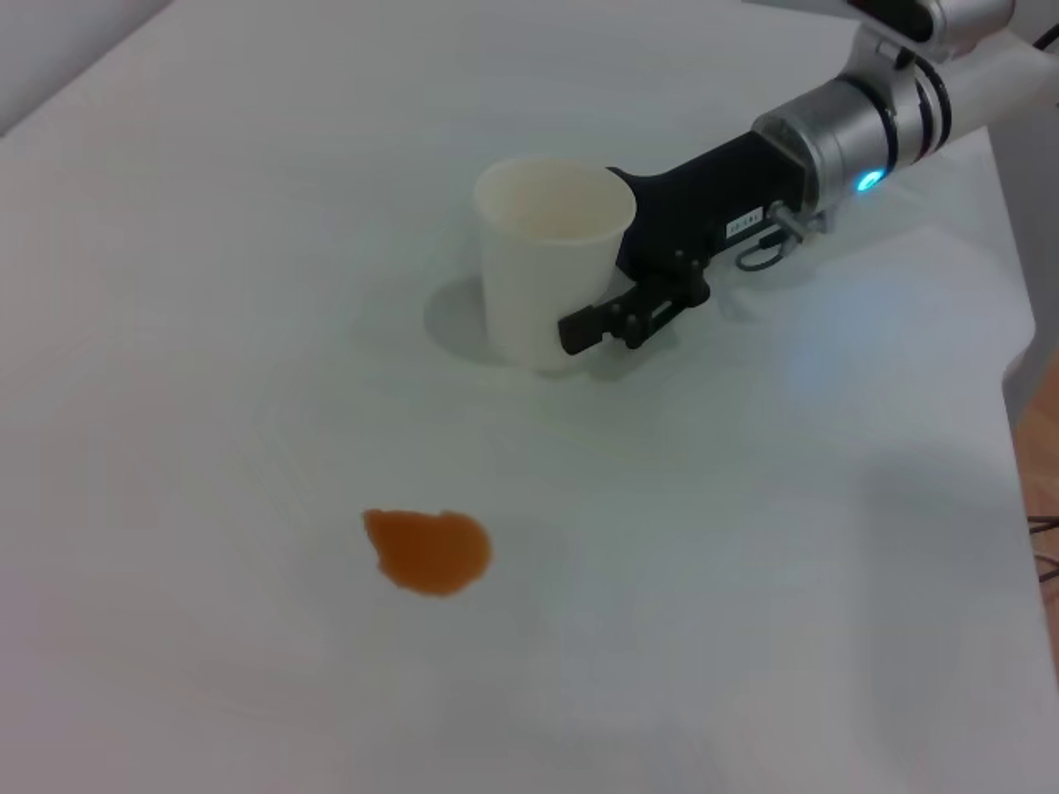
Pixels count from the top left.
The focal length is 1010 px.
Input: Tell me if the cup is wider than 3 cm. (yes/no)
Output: Yes.
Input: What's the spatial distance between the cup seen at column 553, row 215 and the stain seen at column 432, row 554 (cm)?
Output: Approximately 17.1 cm.
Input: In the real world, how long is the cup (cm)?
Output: Approximately 9.6 cm.
